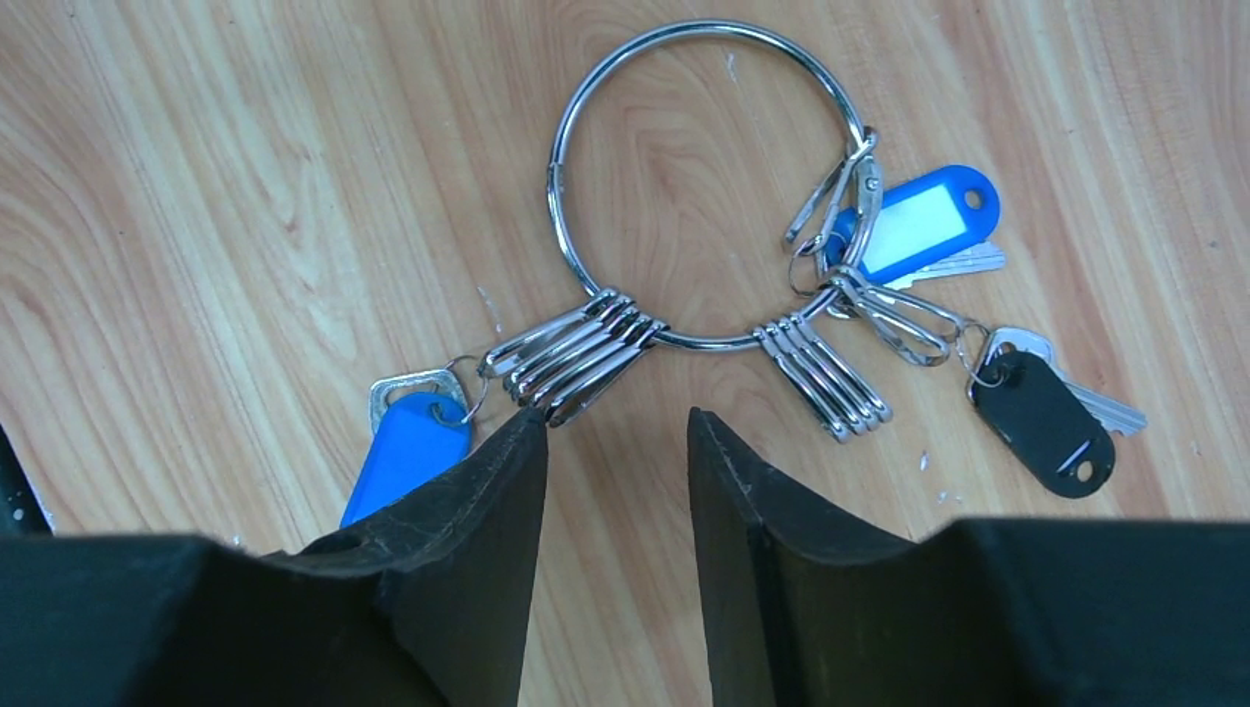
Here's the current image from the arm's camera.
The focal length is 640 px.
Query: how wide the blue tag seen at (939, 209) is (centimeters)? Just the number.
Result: 2
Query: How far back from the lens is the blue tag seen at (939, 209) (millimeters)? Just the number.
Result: 165
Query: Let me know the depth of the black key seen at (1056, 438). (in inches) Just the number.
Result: 7
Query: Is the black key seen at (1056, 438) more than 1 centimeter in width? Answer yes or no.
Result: Yes.
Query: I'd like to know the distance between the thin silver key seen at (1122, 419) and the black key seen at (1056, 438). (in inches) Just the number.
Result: 1
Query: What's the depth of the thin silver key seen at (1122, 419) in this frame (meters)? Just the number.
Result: 0.17
